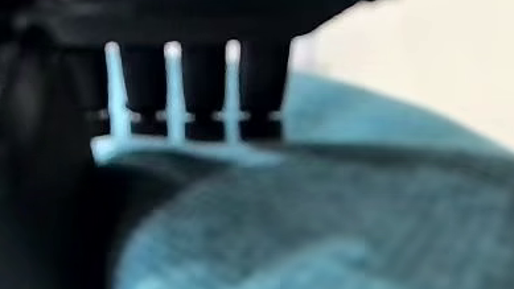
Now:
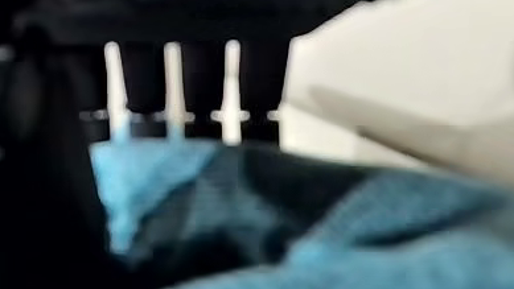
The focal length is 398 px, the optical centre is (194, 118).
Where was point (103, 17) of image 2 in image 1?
on the gripper
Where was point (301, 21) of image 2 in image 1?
on the gripper
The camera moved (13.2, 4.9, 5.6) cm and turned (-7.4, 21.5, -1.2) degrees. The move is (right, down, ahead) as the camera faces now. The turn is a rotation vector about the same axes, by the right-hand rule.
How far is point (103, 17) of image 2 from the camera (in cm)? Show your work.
In image 1: it moves with the camera, so can't triangulate
Estimated depth ≈ 7.0 cm
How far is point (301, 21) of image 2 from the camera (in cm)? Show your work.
In image 1: it moves with the camera, so can't triangulate
Estimated depth ≈ 7.8 cm
